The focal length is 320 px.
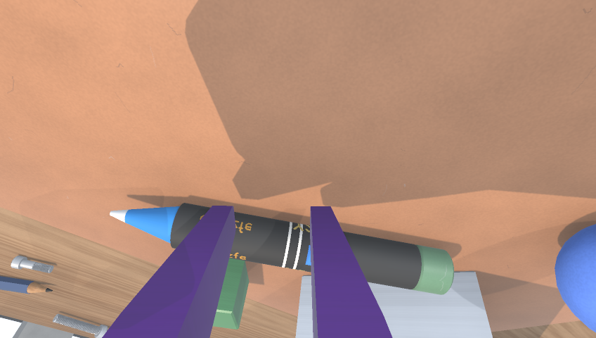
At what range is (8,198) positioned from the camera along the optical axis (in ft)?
0.482

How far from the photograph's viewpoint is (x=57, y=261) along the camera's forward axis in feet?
0.669

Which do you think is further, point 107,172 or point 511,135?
point 107,172

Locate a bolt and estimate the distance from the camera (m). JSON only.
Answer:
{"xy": [30, 264], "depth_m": 0.201}

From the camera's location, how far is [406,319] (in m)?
0.144

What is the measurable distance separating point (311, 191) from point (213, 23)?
0.065 meters

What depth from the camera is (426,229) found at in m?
0.127

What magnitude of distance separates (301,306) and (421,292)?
0.060m

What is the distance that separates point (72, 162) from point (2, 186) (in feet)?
0.164

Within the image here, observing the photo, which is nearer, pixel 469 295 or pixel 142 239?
pixel 469 295

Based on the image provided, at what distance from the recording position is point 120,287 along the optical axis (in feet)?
0.755

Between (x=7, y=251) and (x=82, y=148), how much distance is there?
15.2 centimetres

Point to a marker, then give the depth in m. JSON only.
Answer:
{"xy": [296, 246], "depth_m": 0.121}

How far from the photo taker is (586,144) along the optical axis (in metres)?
0.087

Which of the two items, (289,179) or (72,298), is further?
(72,298)

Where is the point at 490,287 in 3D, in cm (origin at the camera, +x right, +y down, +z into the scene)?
(9.8, 6.0, 16.0)

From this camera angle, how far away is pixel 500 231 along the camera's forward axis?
12.2 centimetres

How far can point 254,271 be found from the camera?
0.587 feet

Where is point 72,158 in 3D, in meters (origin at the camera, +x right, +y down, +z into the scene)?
(-0.085, -0.004, 0.118)
